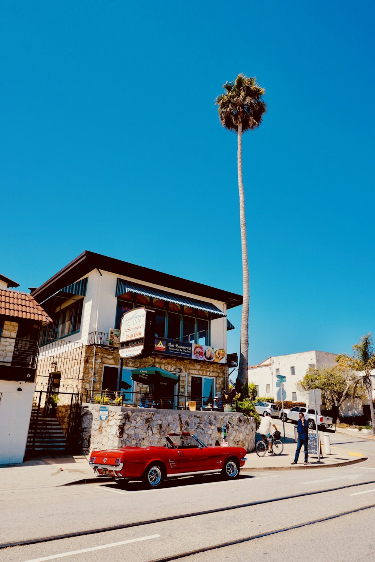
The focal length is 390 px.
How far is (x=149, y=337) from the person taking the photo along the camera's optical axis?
15.9m

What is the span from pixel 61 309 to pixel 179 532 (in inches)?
796

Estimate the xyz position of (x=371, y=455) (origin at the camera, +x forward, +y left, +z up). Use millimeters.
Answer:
(19078, -8895, -8459)

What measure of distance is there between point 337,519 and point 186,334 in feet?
58.1

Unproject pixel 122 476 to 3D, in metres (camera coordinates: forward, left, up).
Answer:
(9.09, 1.49, -4.50)

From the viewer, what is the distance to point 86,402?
17.5 meters

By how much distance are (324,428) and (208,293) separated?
620 inches

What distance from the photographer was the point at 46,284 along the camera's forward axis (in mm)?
25078

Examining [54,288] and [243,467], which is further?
[54,288]

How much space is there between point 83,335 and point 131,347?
4634 mm

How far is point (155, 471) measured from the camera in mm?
9688

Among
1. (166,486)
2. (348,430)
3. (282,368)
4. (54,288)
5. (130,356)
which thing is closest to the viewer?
(166,486)

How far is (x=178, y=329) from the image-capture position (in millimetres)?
23500

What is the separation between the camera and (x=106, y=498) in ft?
26.9

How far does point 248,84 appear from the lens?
2655 cm

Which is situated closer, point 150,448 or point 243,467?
point 150,448

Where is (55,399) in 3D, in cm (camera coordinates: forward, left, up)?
(2075, 695, -624)

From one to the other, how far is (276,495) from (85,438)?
9935 millimetres

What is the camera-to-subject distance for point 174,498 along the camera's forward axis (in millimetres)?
8180

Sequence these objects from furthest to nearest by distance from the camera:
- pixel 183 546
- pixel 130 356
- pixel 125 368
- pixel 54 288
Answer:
pixel 54 288, pixel 125 368, pixel 130 356, pixel 183 546

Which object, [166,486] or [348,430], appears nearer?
[166,486]

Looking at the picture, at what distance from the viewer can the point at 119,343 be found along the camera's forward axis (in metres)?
18.3

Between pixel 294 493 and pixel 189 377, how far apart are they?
13.9 m
